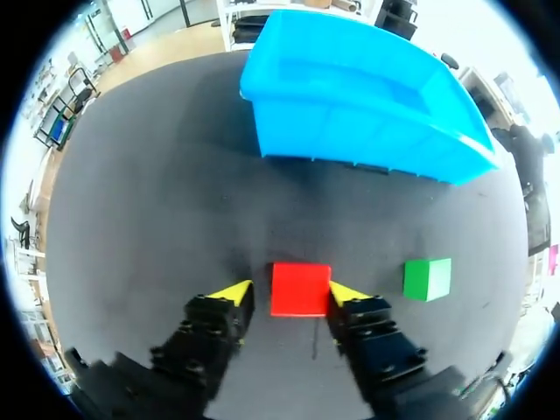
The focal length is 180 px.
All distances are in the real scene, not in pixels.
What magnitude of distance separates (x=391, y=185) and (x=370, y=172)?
0.022 meters

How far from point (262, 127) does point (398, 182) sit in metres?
0.119

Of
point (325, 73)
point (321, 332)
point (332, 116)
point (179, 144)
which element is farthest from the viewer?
point (325, 73)

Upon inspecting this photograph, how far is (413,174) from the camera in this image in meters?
0.141

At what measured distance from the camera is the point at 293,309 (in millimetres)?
92

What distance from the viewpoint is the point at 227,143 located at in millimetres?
136

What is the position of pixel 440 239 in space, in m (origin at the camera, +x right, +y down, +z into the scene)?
(0.144, 0.024, 0.129)

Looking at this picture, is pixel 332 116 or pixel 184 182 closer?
pixel 332 116

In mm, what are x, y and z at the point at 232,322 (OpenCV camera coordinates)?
(-26, 50, 72)

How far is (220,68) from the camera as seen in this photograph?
0.534 ft

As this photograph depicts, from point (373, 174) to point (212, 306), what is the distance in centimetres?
14.4

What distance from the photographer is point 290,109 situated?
0.082m

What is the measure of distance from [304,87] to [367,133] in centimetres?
5.0

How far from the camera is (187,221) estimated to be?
0.390 feet

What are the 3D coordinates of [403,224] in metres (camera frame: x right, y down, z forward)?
(0.094, 0.008, 0.129)

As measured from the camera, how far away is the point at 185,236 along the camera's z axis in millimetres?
116

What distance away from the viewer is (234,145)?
0.136m

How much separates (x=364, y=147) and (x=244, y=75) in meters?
0.087

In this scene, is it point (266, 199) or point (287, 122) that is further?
point (266, 199)

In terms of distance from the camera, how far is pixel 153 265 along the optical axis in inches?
4.25

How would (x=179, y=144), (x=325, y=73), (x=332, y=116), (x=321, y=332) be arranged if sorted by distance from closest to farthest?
(x=332, y=116), (x=321, y=332), (x=179, y=144), (x=325, y=73)

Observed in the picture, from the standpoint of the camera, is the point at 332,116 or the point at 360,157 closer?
the point at 332,116

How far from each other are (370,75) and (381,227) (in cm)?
19.2
